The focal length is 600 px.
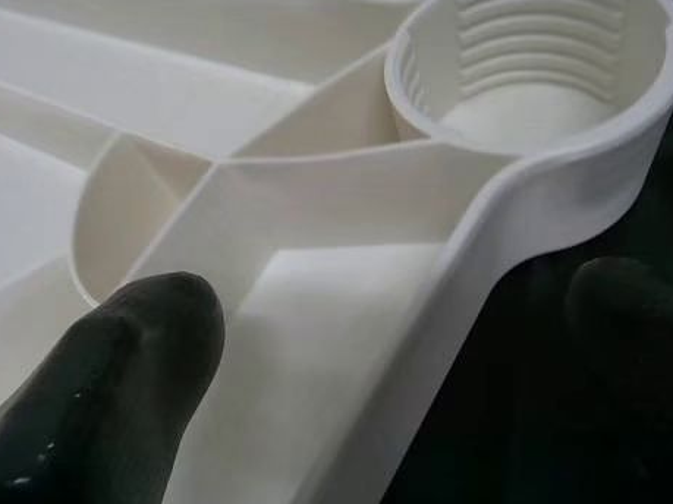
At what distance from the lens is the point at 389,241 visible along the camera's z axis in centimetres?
13.0

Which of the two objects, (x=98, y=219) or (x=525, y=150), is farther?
(x=98, y=219)

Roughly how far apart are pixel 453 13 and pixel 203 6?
8.9cm

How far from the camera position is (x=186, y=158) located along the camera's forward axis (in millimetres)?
141

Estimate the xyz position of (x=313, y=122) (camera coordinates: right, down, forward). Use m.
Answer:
(-0.006, -0.031, 0.138)

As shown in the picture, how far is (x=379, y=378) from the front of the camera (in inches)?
3.61

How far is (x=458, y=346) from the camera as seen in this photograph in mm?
114

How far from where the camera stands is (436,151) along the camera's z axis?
0.349ft

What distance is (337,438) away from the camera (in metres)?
0.087

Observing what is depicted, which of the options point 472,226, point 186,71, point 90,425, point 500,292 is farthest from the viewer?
point 186,71

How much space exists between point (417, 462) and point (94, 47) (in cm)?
19.0

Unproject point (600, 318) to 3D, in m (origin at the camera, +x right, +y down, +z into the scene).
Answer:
(0.041, 0.010, 0.091)

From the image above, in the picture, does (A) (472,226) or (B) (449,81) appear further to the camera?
(B) (449,81)

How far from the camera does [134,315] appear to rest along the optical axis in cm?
7.6

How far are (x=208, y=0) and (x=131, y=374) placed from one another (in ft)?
0.491

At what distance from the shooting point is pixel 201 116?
18.3 cm

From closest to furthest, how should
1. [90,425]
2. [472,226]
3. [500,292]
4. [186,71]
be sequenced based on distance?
[90,425], [472,226], [500,292], [186,71]

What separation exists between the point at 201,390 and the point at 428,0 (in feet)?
0.328

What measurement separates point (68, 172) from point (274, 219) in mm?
82

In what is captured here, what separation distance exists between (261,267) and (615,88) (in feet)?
0.304

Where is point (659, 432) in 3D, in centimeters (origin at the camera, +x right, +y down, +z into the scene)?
(4.3, 2.4, 7.7)

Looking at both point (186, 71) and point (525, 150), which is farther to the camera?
point (186, 71)

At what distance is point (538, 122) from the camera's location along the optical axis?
0.140 metres
